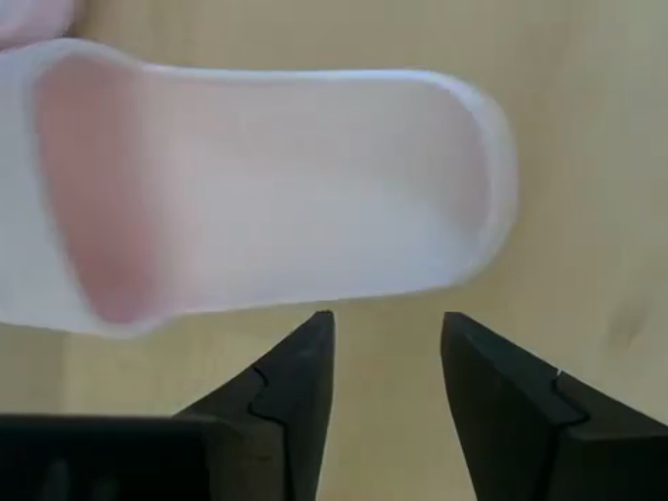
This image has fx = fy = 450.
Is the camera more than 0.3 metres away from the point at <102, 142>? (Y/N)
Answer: N
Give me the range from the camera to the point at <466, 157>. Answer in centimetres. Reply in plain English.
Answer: Seen from the camera, the point at <466, 157> lies at a depth of 15.6 centimetres.
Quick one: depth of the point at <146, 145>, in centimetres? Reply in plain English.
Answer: Relative to the camera, the point at <146, 145> sits at a depth of 16.3 centimetres.
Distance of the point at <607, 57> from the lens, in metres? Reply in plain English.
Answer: The estimated depth of the point at <607, 57> from the camera is 0.154 metres.
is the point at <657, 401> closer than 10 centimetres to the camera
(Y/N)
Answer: N
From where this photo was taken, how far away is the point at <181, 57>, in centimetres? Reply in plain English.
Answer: From the lens, the point at <181, 57> is about 17.8 centimetres away.
